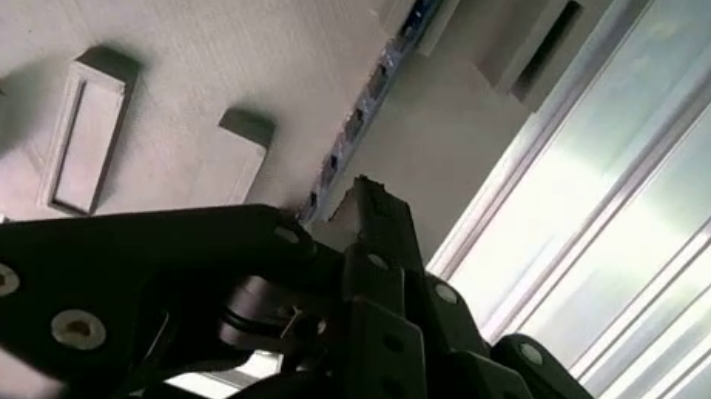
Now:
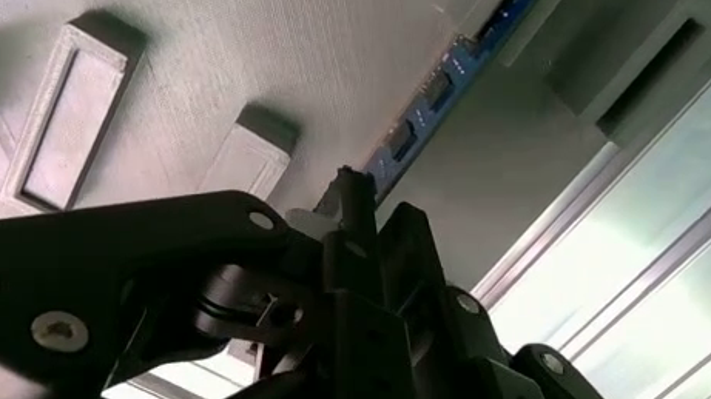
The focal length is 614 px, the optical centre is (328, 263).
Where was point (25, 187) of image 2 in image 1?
[55, 196]
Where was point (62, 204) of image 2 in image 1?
[86, 208]
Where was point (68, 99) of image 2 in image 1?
[82, 121]
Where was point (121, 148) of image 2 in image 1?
[129, 156]
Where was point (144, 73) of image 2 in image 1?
[141, 92]
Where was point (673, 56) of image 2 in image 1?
[563, 31]
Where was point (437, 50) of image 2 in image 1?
[377, 46]
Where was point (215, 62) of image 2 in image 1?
[197, 77]
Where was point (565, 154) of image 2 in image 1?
[500, 122]
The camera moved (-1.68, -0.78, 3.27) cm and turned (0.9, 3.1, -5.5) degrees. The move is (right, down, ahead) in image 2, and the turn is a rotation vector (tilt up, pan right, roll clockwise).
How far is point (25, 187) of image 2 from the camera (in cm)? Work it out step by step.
Match in image 1: (55, 196)
Lens distortion: small
Without the rotation = (55, 196) rotated by (-0.9, -3.1, 5.5) degrees = (22, 176)
Shift in y = 176 - 187 = -11 px
Pixels from centre = 176 - 263 = -87 px
Depth = (focal length * move down - pixels from centre * move ahead) / shift = (614 * (-0.78) - (-87) * 3.27) / (-11) = (-478.92 - (-284.49)) / (-11) = -194.43 / (-11) = 17.7 cm
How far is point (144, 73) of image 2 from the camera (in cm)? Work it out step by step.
Match in image 1: (141, 92)
Lens distortion: small
Without the rotation = (141, 92) rotated by (-0.9, -3.1, 5.5) degrees = (122, 81)
Shift in x = 122 - 144 = -22 px
Pixels from centre = 122 - 328 = -206 px
Depth = (focal length * move right - pixels from centre * move ahead) / shift = (614 * (-1.68) - (-206) * 3.27) / (-22) = (-1031.52 - (-673.62)) / (-22) = -357.9 / (-22) = 16.3 cm
